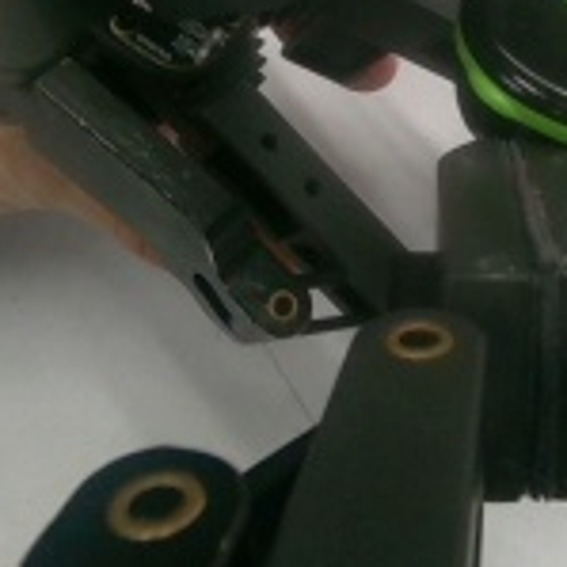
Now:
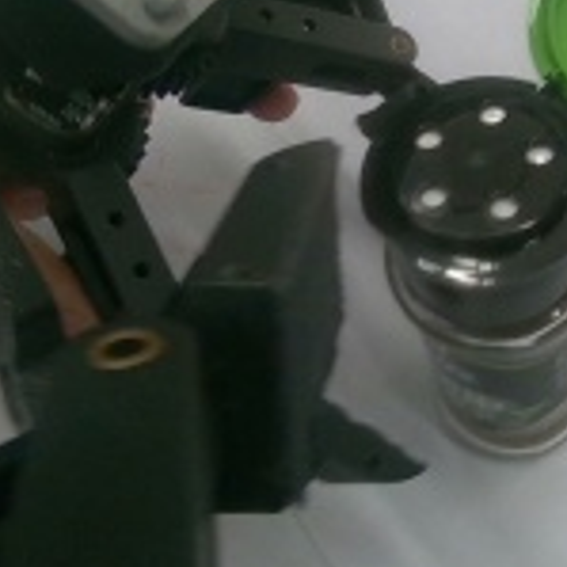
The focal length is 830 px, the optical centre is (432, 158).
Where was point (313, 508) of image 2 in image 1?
hidden
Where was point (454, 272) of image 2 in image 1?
moved
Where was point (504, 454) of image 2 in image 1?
out of view
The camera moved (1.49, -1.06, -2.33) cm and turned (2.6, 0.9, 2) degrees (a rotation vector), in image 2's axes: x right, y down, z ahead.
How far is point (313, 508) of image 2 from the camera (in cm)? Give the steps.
In image 1: hidden, so can't triangulate
Depth by eye ≈ 20.9 cm
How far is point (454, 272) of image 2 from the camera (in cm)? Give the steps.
In image 1: it moved, so can't triangulate
Depth by eye ≈ 13.1 cm
